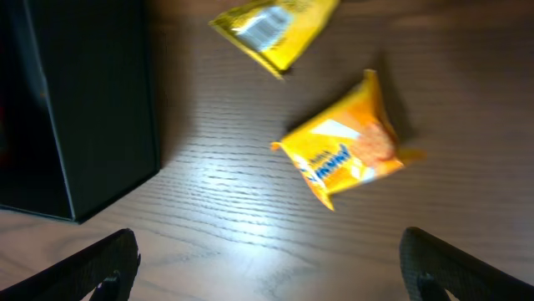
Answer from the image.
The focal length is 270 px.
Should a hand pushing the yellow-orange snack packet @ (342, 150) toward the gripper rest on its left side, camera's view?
No.
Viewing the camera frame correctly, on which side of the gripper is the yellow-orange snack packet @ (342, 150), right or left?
Right.
